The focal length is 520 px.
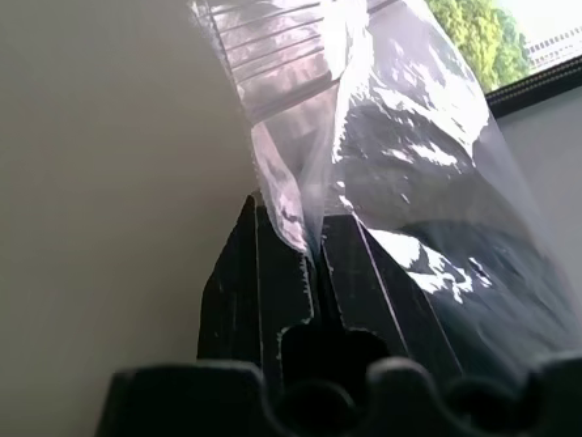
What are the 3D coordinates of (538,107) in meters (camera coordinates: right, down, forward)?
(0.414, -0.187, 0.882)

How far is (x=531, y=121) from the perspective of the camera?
2.897 feet

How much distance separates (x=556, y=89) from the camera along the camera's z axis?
34.39 inches

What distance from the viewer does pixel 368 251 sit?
0.254ft

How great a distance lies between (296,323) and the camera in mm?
68

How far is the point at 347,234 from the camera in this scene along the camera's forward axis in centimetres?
8.0

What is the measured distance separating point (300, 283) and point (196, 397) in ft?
0.075

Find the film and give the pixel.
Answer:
(366, 93)

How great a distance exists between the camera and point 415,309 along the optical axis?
7.1 centimetres

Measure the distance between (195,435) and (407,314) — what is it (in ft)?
0.105

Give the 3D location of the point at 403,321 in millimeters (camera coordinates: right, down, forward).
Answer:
(14, 13, 69)

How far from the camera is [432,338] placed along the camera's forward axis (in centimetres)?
6.8

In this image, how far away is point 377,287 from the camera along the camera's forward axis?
7.2 cm

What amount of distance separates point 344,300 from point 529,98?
926 mm
